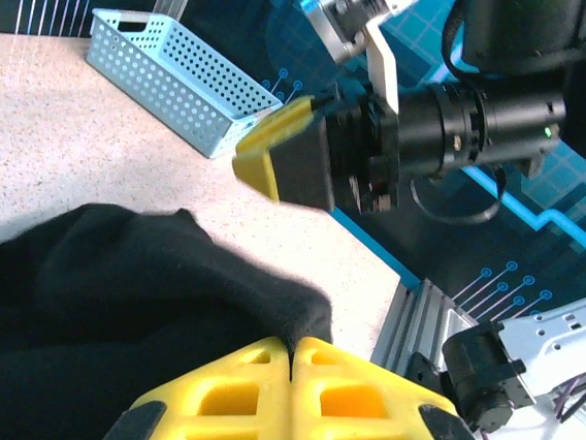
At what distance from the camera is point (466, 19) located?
0.737ft

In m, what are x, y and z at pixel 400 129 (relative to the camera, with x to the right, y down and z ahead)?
(0.064, -0.054, 0.240)

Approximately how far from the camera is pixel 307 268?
1.934 ft

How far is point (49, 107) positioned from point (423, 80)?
0.56 m

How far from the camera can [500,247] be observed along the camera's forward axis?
2.288 ft

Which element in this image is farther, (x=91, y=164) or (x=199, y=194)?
(x=199, y=194)

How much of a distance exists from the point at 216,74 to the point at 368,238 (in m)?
0.44

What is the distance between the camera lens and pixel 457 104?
238 millimetres

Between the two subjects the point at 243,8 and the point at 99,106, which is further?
the point at 243,8

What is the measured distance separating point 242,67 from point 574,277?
698 mm

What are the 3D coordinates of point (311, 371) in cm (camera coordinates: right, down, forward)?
(0.3, 2.8, 7.4)

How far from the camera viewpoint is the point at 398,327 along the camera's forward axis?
2.024 feet

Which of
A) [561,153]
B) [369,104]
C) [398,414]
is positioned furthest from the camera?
[561,153]

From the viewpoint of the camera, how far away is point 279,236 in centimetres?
60.6

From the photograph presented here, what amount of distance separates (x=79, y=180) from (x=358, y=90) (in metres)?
0.36

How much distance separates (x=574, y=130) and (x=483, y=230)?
49.2cm

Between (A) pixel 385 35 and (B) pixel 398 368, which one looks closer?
(B) pixel 398 368

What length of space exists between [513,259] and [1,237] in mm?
730

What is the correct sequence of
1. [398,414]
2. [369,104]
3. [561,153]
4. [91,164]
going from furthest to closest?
[561,153] > [91,164] > [369,104] > [398,414]

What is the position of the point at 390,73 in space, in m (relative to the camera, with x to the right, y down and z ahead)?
(0.054, -0.082, 0.223)

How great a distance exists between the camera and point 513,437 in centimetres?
58.1

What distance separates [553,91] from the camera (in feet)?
0.76

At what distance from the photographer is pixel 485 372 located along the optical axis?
0.41 metres
